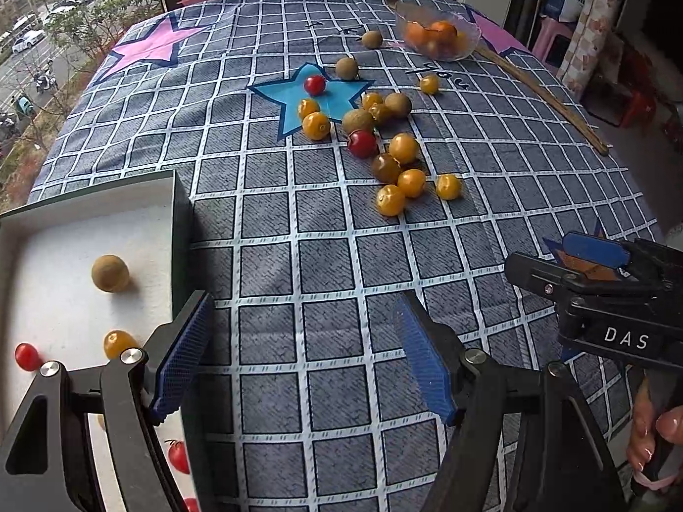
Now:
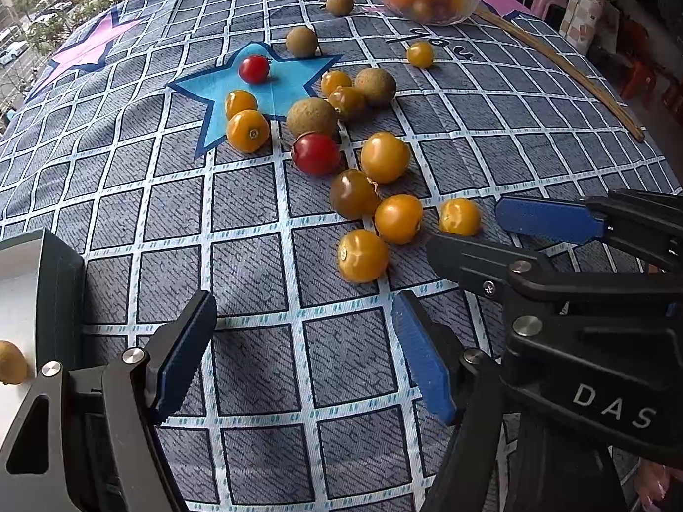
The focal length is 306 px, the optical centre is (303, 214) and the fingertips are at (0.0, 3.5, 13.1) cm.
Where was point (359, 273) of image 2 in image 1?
[388, 210]
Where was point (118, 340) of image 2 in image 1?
[226, 250]
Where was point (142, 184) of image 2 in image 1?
[238, 153]
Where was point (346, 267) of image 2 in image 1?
[382, 205]
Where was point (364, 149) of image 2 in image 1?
[390, 144]
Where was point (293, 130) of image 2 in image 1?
[346, 129]
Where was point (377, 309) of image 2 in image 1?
[399, 233]
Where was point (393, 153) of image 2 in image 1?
[409, 147]
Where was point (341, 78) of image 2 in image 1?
[376, 98]
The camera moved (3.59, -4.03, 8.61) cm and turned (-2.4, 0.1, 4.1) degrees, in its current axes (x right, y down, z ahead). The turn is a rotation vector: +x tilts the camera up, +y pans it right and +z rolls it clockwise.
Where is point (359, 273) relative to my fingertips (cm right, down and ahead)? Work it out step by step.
Match in image 1: (388, 210)
Lens distortion: small
With the camera's turn undone = (388, 210) rotated by (2.4, -0.1, -4.1) degrees = (387, 191)
Parallax in y = 191 − 273 = -82 px
Pixels from centre = 191 − 214 = -23 px
Depth = (focal length × move down − pixels from centre × move ahead) / parallax = (306 × (-4.03) − (-23) × 8.61) / (-82) = (-1233.18 − (-198.03)) / (-82) = -1035.15 / (-82) = 12.6 cm
Right of the camera = (x − centre x) × depth / focal length = (359 − 303) × 12.6 / 306 = 2.3 cm
Down from the camera = (y − centre y) × depth / focal length = (273 − 214) × 12.6 / 306 = 2.4 cm
From the fingertips = (right, down, depth) − fingertips = (2.3, 2.4, 12.6) − (0.0, 3.5, 13.1) = (2.3, -1.1, -0.5) cm
Between the fingers? maybe
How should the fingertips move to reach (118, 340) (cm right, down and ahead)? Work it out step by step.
Match in image 1: (226, 250)
Lens distortion: too large to triangulate
Depth ≈ 11.7 cm
Right of the camera ≈ -8.8 cm
Down from the camera ≈ 6.0 cm
From the fingertips = (right, down, depth) − fingertips = (-8.8, 6.0, 11.7) − (0.0, 3.5, 13.1) = (-8.8, 2.5, -1.4) cm
Between the fingers? no
